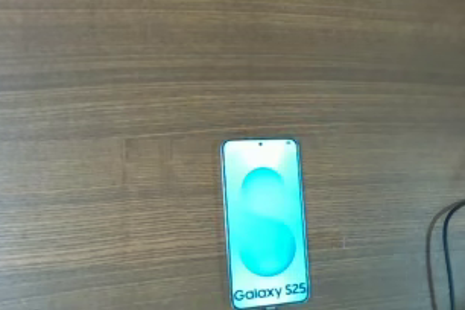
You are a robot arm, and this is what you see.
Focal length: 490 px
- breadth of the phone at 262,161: 7.0 cm
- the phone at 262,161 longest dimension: 14.4 cm
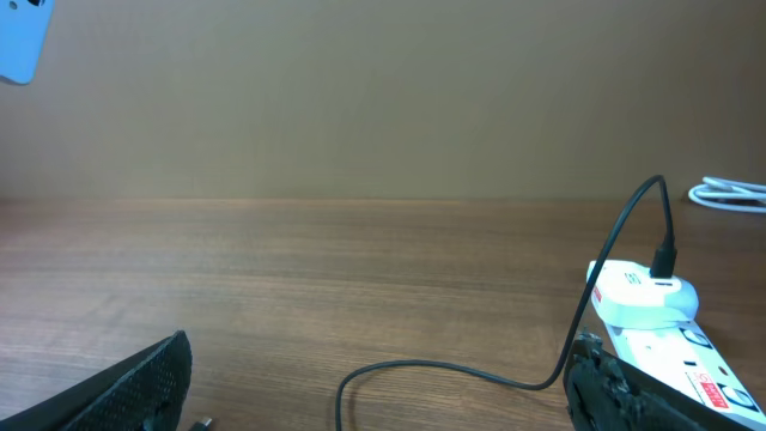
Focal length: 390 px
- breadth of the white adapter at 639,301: 4.3 cm
